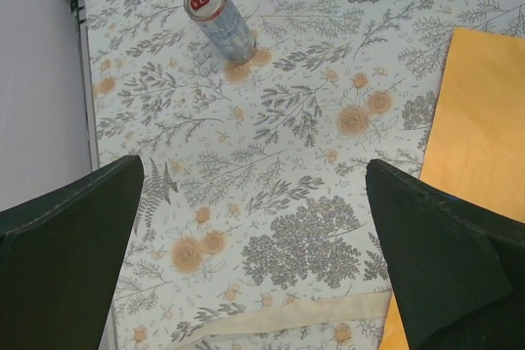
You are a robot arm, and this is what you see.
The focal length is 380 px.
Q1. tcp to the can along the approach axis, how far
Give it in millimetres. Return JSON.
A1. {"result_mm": 304}

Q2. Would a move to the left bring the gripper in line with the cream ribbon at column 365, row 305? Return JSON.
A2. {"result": false}

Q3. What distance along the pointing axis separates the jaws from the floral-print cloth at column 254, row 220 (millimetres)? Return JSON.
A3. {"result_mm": 136}

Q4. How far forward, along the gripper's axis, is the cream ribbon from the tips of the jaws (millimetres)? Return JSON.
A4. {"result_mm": 34}

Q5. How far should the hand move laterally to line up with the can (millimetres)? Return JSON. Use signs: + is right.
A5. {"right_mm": -55}

